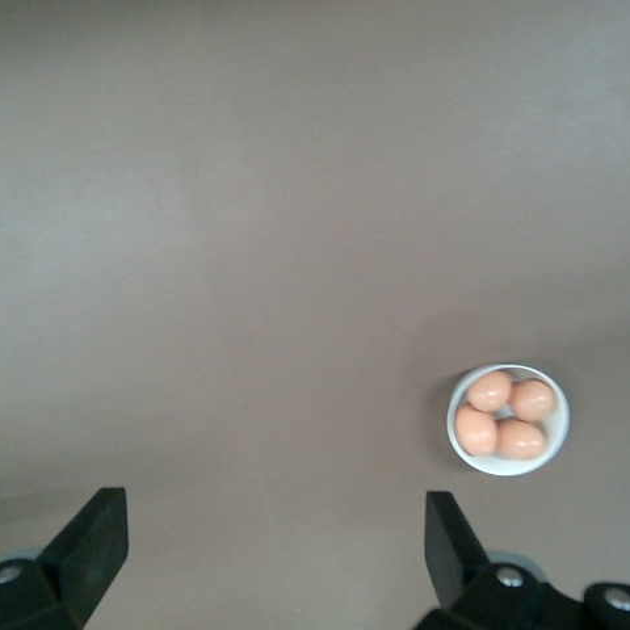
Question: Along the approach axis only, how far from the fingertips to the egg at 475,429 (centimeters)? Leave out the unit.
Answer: 33.7

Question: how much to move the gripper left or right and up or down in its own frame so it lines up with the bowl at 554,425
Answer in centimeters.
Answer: 26.0 to the right and 9.2 down

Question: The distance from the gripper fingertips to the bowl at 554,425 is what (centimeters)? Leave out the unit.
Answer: 44.0

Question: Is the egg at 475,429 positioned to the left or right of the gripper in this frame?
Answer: right

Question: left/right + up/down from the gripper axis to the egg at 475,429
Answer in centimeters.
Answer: 17.6 to the right and 9.4 down

